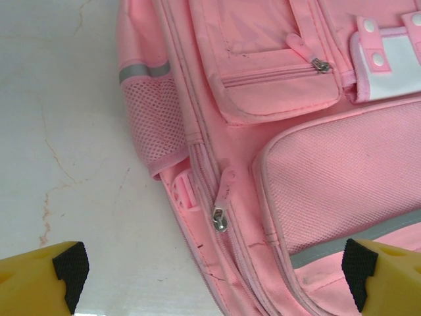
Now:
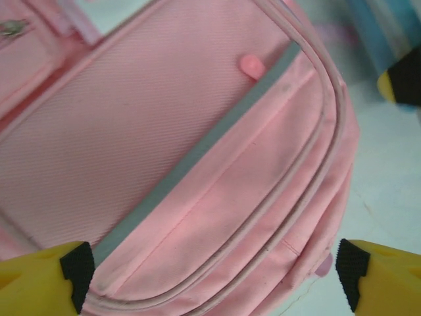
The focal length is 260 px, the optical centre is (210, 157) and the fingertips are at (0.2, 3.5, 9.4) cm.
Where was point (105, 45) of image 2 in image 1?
[372, 108]
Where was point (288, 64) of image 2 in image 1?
out of view
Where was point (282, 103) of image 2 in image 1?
out of view
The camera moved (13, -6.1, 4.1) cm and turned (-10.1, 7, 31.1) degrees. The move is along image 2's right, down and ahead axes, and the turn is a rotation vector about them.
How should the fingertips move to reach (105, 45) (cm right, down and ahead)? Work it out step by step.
Match in image 1: (372, 108)
Lens distortion: small
Without the rotation = (372, 108) rotated by (10.1, -7, -31.1) degrees = (282, -7)
Disparity in x = 282 - 105 = 177 px
Pixels from centre = 282 - 210 = 72 px
Depth = (focal length · move right - pixels from centre · move ahead) / disparity = (260 · 13 - 72 · 4.1) / 177 = (3380 - 295.2) / 177 = 3084.8 / 177 = 17.4 cm
Right of the camera = (x - centre x) · depth / focal length = (105 - 210) · 17.4 / 260 = -7.0 cm
Down from the camera = (y - centre y) · depth / focal length = (45 - 157) · 17.4 / 260 = -7.5 cm
Offset = (right, down, depth) - fingertips = (-7.0, -7.5, 17.4) - (0.2, 3.5, 9.4) = (-7.2, -11.0, 8.0) cm
Between the fingers? no
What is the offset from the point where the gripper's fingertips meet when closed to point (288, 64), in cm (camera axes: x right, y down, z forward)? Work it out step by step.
Match in image 1: out of view, so can't triangulate
Estimated depth ≈ 18.1 cm
Right of the camera = (x - centre x) · depth / focal length = (288 - 210) · 18.1 / 260 = 5.4 cm
Down from the camera = (y - centre y) · depth / focal length = (64 - 157) · 18.1 / 260 = -6.5 cm
Offset = (right, down, depth) - fingertips = (5.4, -6.5, 18.1) - (0.2, 3.5, 9.4) = (5.2, -10.0, 8.7) cm
Between the fingers? no
